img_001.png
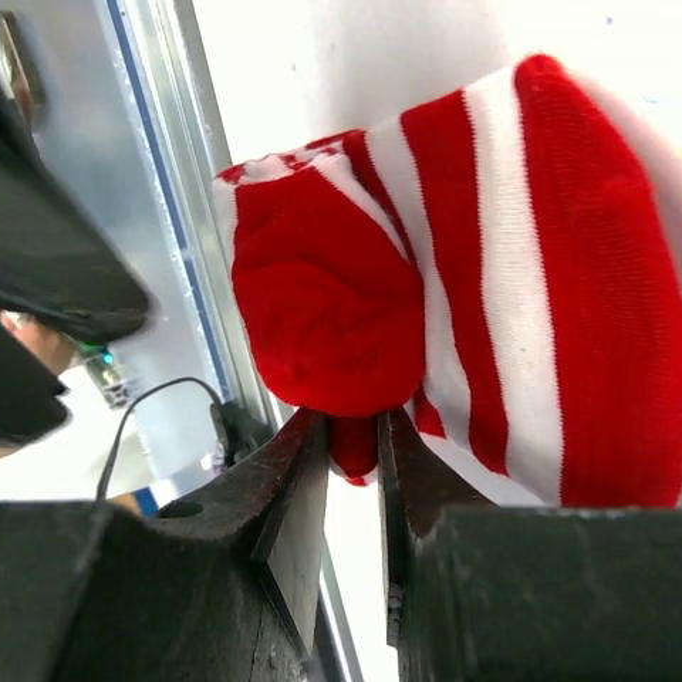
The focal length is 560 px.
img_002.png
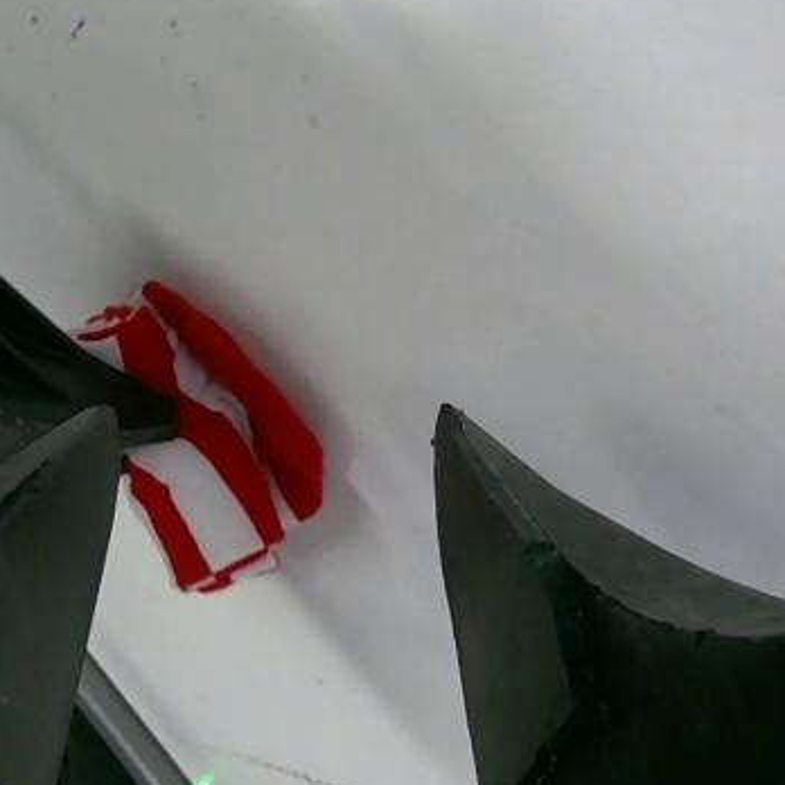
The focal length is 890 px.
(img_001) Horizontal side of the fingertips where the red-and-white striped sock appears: right
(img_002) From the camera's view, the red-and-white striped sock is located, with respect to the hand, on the left.
